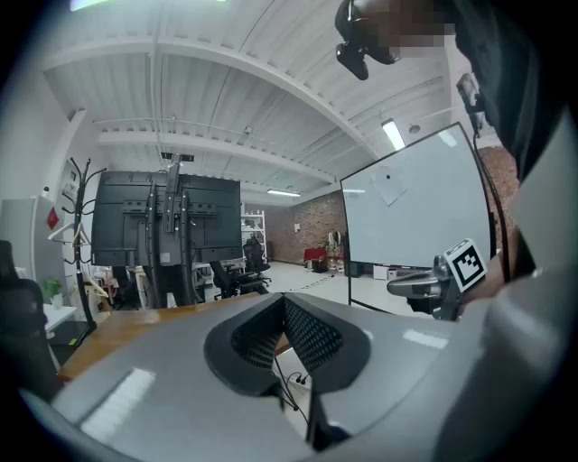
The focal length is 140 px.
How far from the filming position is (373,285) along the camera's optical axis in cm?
229.8

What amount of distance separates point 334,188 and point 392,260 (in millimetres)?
3331

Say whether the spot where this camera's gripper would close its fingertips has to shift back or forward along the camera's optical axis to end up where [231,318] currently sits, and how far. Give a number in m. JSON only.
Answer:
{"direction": "back", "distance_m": 0.042}

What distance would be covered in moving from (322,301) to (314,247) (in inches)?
167.94

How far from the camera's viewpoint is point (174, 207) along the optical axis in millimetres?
744

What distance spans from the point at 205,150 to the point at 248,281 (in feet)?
7.246

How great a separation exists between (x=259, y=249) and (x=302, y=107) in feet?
9.904

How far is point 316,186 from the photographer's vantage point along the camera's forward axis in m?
4.269

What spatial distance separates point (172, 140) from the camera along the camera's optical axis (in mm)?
1517

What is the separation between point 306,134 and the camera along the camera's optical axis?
2092mm

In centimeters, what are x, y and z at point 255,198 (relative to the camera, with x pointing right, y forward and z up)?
(-94.4, 416.8, 92.7)

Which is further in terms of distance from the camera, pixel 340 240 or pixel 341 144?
pixel 340 240

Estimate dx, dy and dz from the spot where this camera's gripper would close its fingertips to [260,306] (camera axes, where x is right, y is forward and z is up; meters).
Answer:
(-0.025, -0.024, -0.001)

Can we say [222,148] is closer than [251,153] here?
Yes

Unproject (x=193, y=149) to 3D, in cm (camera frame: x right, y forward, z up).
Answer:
(-166.3, 199.9, 144.3)

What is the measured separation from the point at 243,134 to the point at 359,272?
12.222ft

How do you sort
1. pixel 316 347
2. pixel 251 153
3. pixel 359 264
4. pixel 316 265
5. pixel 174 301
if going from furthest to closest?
pixel 316 265 > pixel 359 264 > pixel 251 153 > pixel 174 301 > pixel 316 347

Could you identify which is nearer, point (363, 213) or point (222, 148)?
point (363, 213)

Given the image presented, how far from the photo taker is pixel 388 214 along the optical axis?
0.899 m

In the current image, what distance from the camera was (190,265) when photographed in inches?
29.67

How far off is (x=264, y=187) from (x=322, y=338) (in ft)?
13.989

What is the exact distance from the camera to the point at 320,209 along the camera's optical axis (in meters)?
4.160

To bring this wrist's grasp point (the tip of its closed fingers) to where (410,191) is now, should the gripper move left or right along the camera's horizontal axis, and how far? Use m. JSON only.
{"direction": "right", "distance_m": 0.857}

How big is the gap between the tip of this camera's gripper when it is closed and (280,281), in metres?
3.383

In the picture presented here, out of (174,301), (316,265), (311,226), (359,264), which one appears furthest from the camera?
(311,226)

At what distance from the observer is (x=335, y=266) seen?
334.4cm

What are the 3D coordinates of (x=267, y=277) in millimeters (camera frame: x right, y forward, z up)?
(-444, 3335, -1252)
